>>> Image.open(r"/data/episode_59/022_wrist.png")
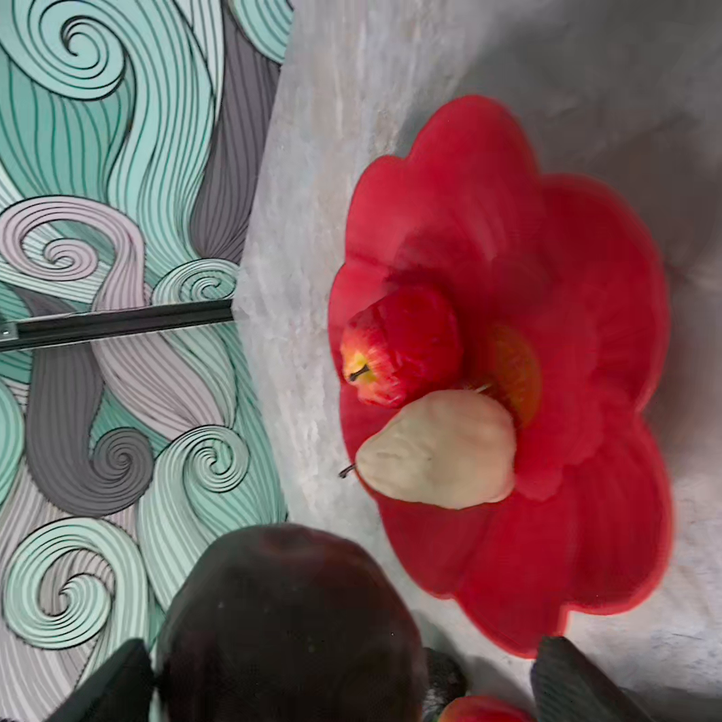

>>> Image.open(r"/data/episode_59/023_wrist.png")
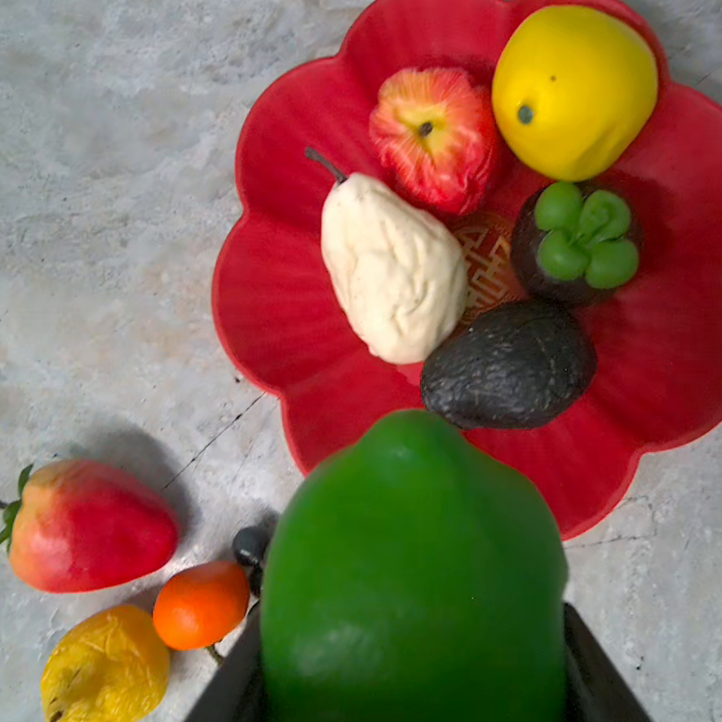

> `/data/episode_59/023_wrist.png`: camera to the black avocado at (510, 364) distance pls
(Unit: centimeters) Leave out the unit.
23.7
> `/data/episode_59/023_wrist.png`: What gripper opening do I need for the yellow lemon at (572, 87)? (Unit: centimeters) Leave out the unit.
6.5
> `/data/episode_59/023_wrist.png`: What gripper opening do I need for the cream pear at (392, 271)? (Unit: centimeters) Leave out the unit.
6.1
